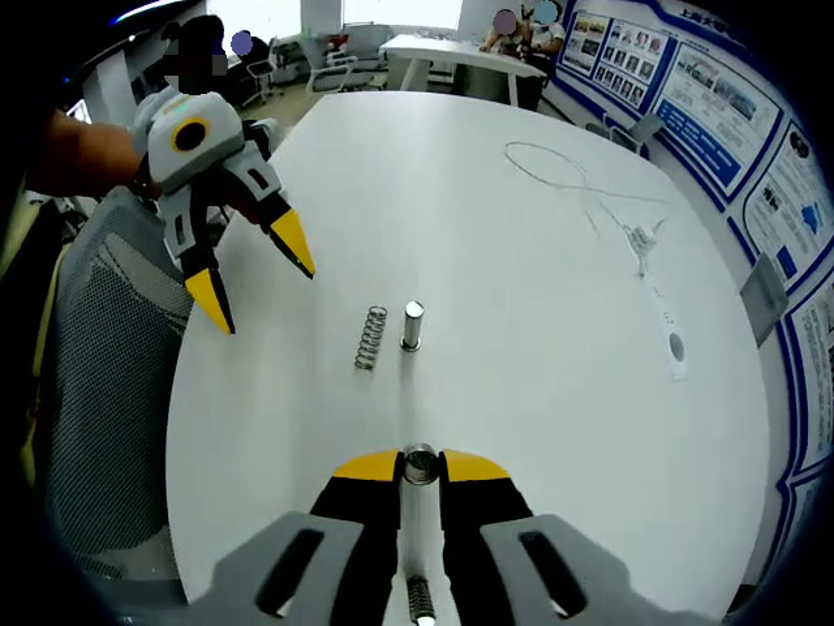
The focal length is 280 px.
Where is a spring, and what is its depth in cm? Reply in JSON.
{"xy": [374, 322], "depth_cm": 22.0}
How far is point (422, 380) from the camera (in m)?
0.213
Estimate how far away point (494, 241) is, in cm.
28.7
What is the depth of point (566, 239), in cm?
30.7
